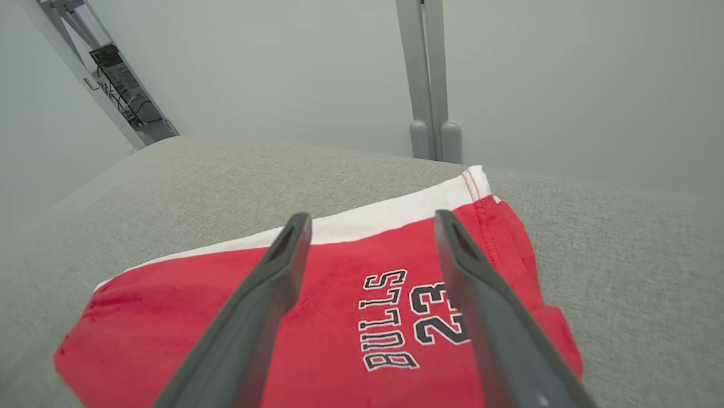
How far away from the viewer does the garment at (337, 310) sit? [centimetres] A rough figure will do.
20
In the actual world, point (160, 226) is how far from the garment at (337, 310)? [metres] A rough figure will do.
0.26
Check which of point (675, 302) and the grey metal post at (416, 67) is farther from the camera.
grey metal post at (416, 67)
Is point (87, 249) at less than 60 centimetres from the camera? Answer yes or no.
Yes
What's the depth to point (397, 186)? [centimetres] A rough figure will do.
31
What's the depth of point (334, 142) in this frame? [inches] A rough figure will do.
32
